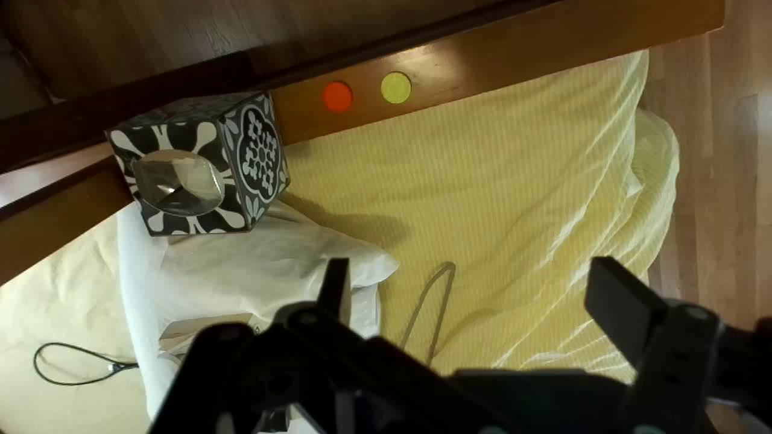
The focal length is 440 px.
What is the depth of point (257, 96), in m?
0.490
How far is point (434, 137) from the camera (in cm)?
59.1
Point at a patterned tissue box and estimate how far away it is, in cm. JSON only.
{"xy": [193, 181], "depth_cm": 46.7}
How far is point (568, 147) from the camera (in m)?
0.560
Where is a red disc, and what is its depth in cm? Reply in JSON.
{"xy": [337, 96], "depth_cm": 52.0}
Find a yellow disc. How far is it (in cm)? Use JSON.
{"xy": [395, 87], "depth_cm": 50.6}
